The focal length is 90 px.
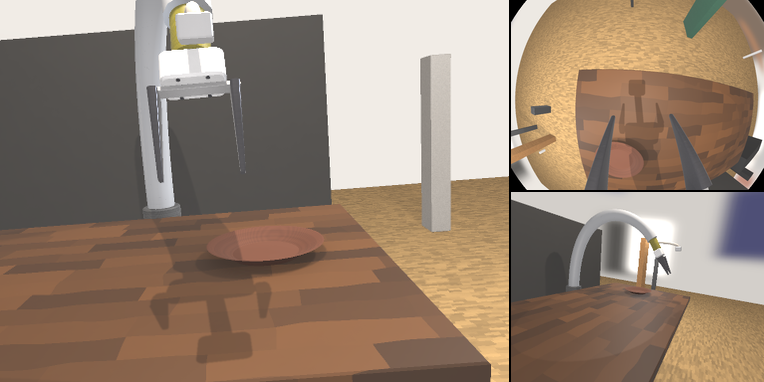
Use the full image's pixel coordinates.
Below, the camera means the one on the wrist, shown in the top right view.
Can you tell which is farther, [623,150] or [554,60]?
[554,60]

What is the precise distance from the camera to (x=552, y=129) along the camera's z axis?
3.418ft

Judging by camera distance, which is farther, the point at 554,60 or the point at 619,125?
the point at 554,60

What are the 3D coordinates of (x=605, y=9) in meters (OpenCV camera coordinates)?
(-0.630, -1.681, 1.124)

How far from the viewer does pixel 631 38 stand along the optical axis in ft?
3.604

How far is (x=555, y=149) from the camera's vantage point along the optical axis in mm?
1026

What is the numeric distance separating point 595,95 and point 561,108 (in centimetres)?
129.8

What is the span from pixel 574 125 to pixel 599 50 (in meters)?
1.135

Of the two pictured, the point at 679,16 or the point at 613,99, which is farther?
the point at 679,16

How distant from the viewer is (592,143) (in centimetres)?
29.0

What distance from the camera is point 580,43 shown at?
3.589 feet

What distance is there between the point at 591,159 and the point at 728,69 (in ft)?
7.621

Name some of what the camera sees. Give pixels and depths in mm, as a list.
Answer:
- plate (624, 160): 285 mm

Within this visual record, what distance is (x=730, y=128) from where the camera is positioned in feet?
0.969

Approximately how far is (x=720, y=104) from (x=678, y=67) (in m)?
0.905

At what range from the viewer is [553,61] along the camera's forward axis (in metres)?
1.082

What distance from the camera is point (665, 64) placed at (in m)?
1.088

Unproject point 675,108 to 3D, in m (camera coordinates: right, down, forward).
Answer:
(0.132, 0.046, 0.297)
